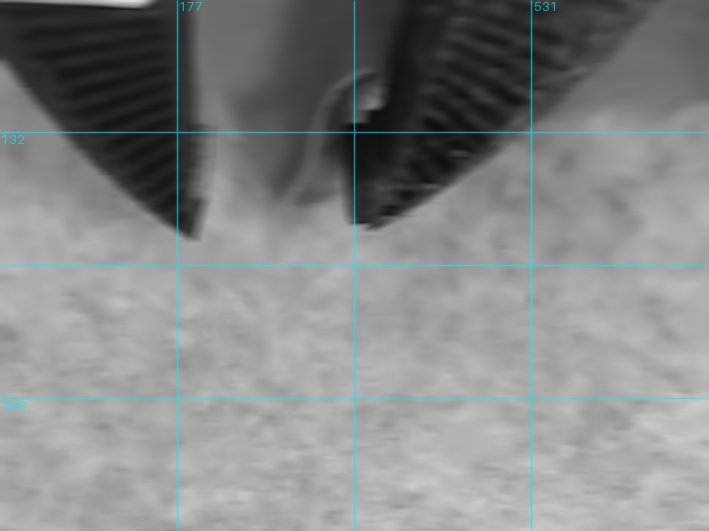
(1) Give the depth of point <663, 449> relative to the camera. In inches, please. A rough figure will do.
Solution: 7 inches
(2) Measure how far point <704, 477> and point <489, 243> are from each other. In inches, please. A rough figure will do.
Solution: 3 inches
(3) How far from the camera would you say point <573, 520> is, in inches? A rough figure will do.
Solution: 7 inches
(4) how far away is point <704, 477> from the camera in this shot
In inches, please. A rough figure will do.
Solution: 7 inches
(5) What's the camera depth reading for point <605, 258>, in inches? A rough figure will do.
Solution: 7 inches
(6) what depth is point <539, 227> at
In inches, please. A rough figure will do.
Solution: 7 inches
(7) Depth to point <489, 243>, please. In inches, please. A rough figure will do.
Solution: 7 inches
